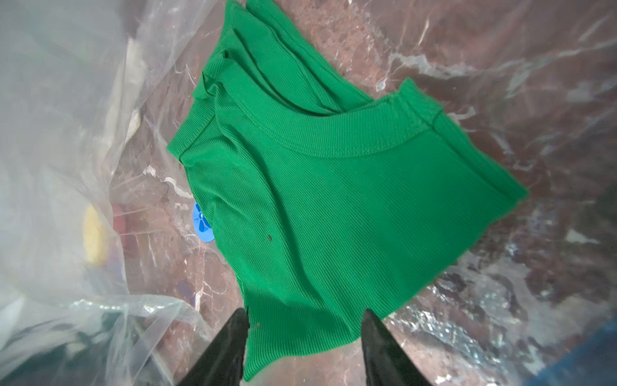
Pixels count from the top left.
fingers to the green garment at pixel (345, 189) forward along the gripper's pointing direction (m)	0.068
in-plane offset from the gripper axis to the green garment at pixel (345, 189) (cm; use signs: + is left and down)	(-2.8, -2.6)
